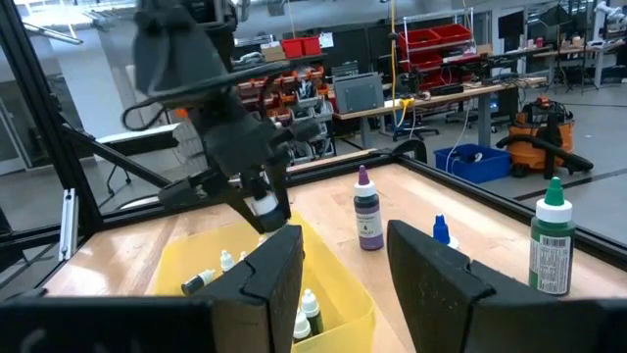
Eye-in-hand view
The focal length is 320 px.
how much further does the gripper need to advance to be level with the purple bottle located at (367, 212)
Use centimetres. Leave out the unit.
28.9
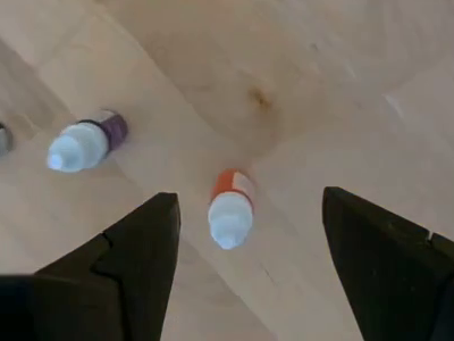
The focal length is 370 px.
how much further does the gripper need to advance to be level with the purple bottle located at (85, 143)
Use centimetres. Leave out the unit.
2.8
